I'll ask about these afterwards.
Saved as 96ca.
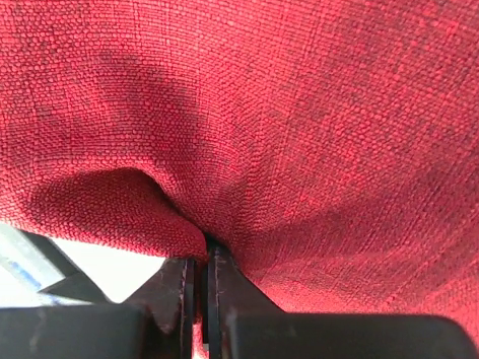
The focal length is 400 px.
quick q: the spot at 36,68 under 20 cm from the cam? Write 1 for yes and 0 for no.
1
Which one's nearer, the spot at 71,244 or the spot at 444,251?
the spot at 444,251
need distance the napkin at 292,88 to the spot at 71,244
19.8 cm
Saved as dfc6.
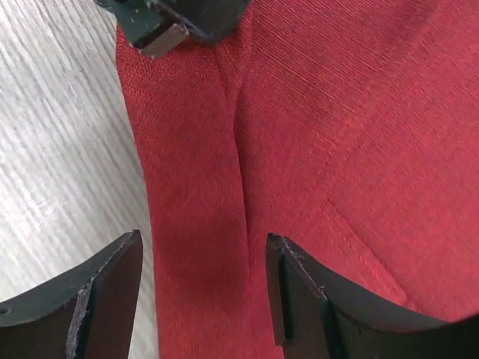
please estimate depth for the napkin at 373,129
20.2 cm
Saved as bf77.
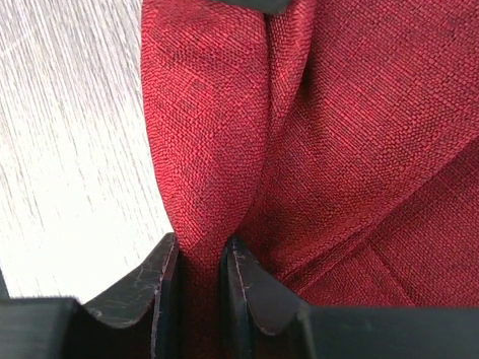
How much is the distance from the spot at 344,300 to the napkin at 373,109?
6.3 cm
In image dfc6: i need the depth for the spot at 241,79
17.6 cm
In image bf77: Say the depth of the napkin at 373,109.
12.3 cm
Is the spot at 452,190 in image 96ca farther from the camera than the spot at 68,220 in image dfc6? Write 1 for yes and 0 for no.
0
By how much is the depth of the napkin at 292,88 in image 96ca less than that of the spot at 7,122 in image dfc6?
6.1 cm
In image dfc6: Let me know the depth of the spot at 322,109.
19.1 cm
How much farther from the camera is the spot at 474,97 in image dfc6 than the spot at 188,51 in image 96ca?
11.1 cm
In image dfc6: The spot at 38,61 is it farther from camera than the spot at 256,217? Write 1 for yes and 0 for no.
0
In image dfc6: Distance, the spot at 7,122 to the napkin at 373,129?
16.8 cm
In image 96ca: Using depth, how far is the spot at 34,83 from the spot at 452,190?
10.5 cm
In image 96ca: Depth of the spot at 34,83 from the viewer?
9.8 cm
